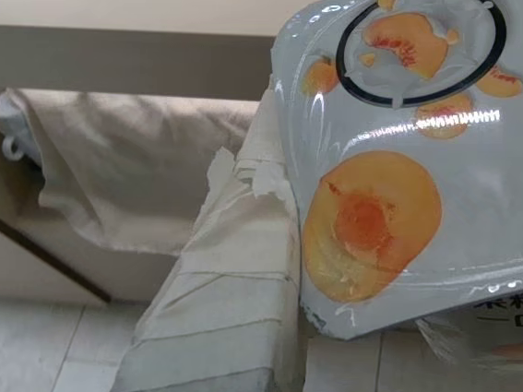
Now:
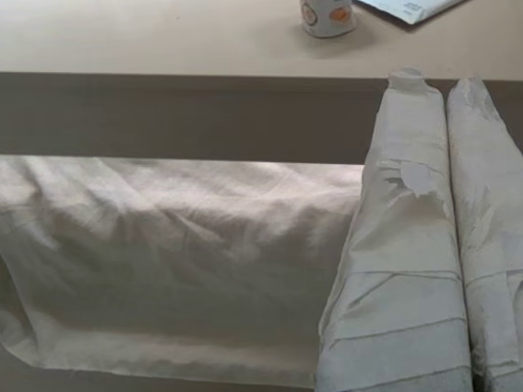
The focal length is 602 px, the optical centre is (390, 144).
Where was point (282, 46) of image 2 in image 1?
out of view
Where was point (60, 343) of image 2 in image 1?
[123, 227]
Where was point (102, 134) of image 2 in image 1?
[142, 81]
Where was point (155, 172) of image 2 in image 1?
hidden
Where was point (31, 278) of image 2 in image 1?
[89, 170]
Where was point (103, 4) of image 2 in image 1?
out of view
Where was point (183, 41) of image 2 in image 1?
out of view
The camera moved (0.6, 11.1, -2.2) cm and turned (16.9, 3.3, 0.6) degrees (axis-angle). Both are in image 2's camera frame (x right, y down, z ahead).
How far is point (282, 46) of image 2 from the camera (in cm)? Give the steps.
Match in image 1: out of view, so can't triangulate
Depth by eye ~ 51.8 cm
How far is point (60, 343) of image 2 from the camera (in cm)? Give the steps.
Match in image 1: (123, 227)
Lens distortion: small
Without the rotation = (123, 227) rotated by (-16.9, -3.3, -0.6) degrees = (55, 431)
Disparity in y = 431 - 343 = 88 px
Pixels from centre = 431 - 144 = 287 px
Depth = (focal length * move down - pixels from centre * move ahead) / disparity = (602 * 11.1 - 287 * (-2.2)) / 88 = (6682.2 - (-631.4)) / 88 = 7313.6 / 88 = 83.1 cm
